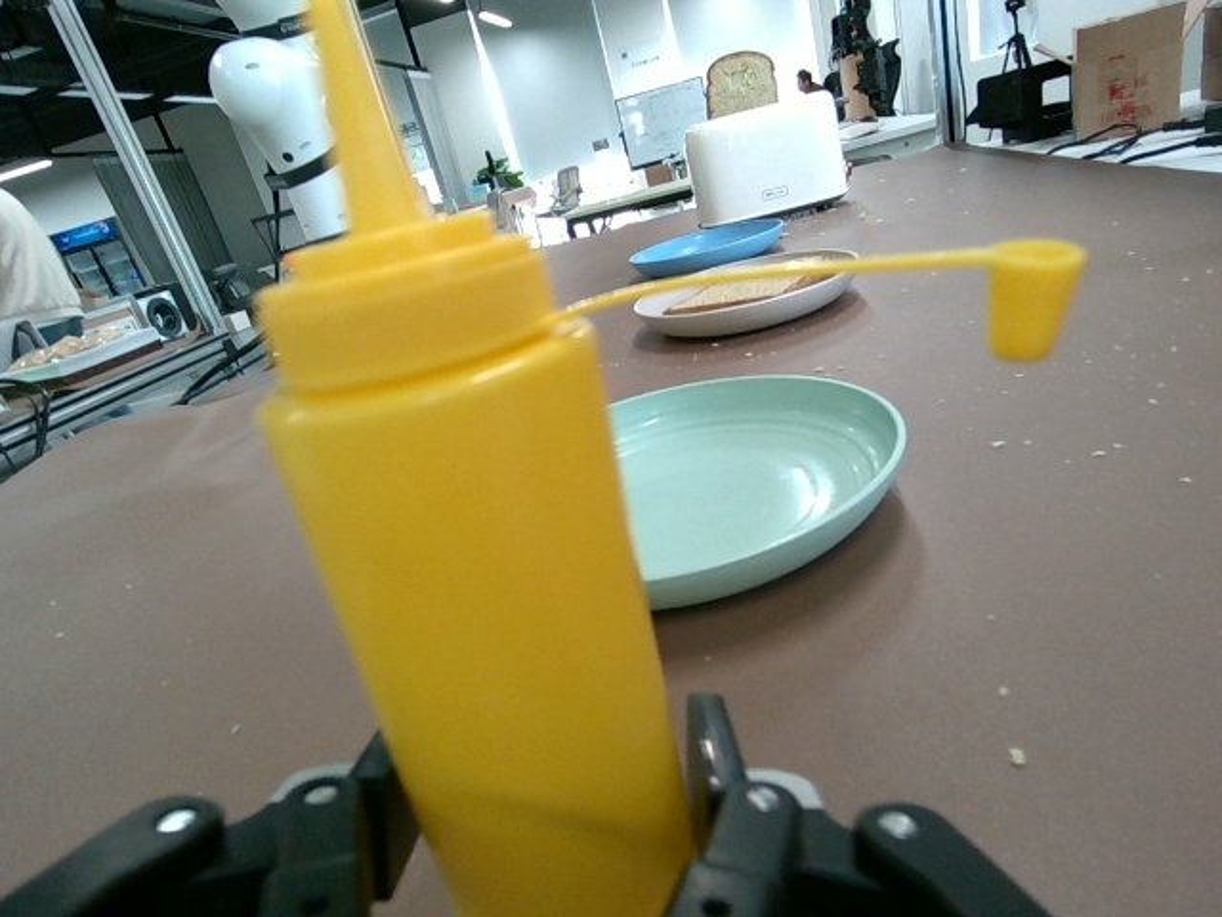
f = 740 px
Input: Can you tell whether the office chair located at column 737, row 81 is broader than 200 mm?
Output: No.
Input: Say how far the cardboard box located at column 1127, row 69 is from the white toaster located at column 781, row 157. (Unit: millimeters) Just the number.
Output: 513
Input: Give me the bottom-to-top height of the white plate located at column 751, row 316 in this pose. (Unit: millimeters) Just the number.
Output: 22
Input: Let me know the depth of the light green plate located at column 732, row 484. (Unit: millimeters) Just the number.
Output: 343
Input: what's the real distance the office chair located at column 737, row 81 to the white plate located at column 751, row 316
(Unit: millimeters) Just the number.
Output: 726
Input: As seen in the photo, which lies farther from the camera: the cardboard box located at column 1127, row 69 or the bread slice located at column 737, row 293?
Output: cardboard box
